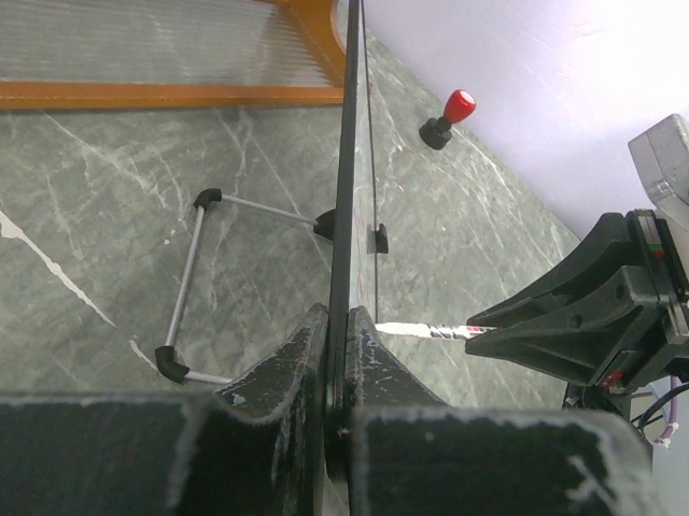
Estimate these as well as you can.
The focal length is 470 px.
Q1. Does the spot at x=545, y=245 appear closer to the camera than the spot at x=314, y=233 in this picture?
A1. No

Q2. Is the spot at x=57, y=165 or is the spot at x=33, y=344 the farther one from the camera?
A2. spot at x=57, y=165

Q3. What's the camera depth reading for the spot at x=403, y=466? Measure in mm. Number only.
A3. 32

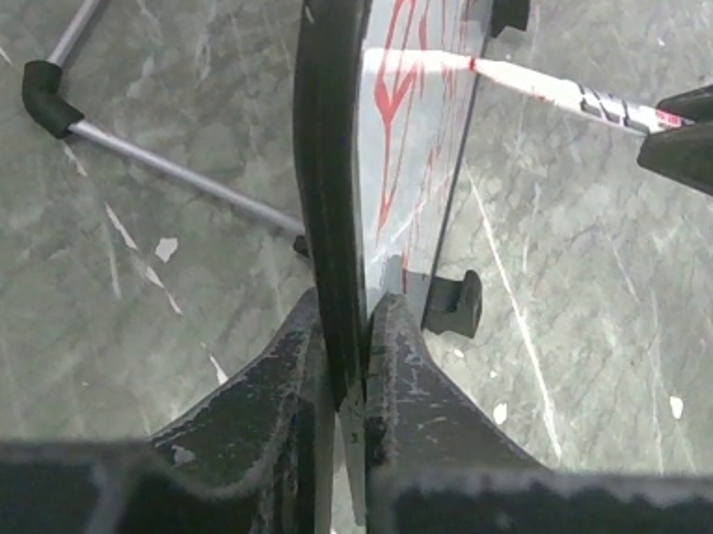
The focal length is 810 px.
Q4. Does the spot at x=401, y=306 appear closer to the camera than the spot at x=252, y=253 in this picture?
A4. Yes

Q5. Is the spot at x=559, y=296 or is the spot at x=41, y=389 the farther one from the camera?
A5. spot at x=559, y=296

Q6. What's the camera depth reading for the spot at x=244, y=326? Measure in mm. Number only.
A6. 268

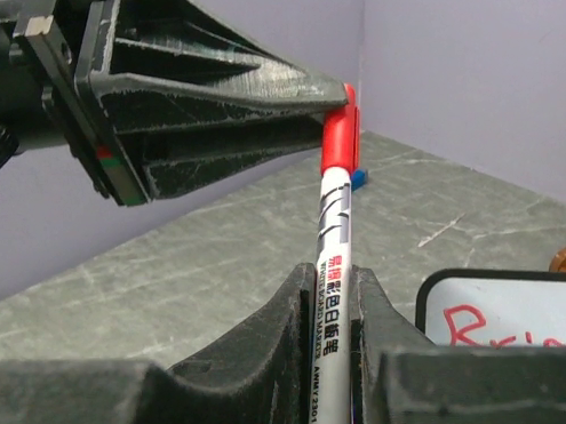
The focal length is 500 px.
Q7. Does the spot at x=1, y=305 appear closer to the camera than the spot at x=451, y=9 in this picture?
A7. Yes

Q8. What's the camera depth reading for the spot at x=258, y=242? Measure in mm. Number only.
A8. 631

